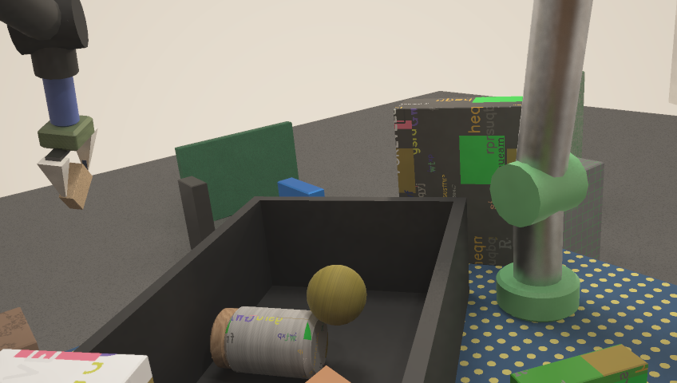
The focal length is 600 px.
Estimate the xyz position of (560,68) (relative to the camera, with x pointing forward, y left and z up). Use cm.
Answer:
(54.8, -20.3, 11.3)

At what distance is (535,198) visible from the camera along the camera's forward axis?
586 millimetres

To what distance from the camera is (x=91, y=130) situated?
918 mm

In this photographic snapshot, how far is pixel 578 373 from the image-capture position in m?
0.429

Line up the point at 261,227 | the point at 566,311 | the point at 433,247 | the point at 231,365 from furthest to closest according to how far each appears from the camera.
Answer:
the point at 261,227 → the point at 433,247 → the point at 566,311 → the point at 231,365

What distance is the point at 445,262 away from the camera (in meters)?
0.524

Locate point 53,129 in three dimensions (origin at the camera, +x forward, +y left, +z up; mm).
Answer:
(869, 414, 90)

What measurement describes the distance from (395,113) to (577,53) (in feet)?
0.820

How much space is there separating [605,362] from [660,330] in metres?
0.208

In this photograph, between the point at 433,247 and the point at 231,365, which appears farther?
the point at 433,247

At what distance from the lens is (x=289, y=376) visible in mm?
563

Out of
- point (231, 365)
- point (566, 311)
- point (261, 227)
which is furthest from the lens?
point (261, 227)

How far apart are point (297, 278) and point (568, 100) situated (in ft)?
1.259

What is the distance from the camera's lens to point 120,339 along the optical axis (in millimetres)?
475

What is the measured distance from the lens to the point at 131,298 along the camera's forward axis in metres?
2.682

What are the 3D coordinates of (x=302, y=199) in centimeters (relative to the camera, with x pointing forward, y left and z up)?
(71.7, 4.3, -1.0)

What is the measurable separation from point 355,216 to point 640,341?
32.2 cm

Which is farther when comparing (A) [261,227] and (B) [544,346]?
(A) [261,227]

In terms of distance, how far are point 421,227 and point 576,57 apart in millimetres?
247

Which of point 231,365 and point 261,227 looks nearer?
point 231,365

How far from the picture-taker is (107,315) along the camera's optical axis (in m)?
2.549

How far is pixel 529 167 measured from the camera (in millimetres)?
594

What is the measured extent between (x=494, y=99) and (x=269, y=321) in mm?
393
